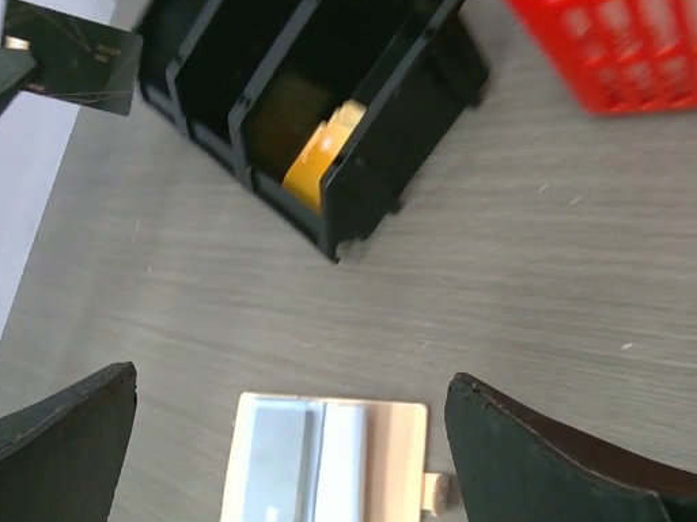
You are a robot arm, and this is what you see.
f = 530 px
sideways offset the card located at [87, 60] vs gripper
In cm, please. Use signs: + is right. -13.8
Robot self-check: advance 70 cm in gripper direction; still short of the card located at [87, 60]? No
